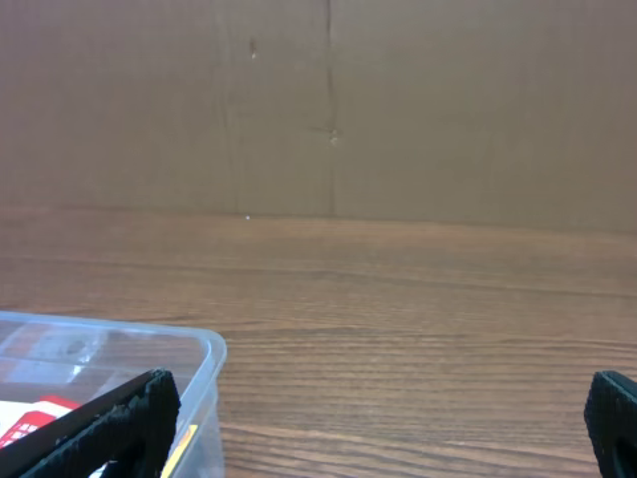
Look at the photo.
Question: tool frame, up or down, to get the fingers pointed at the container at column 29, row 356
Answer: down

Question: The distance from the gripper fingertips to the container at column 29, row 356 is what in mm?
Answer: 284 mm

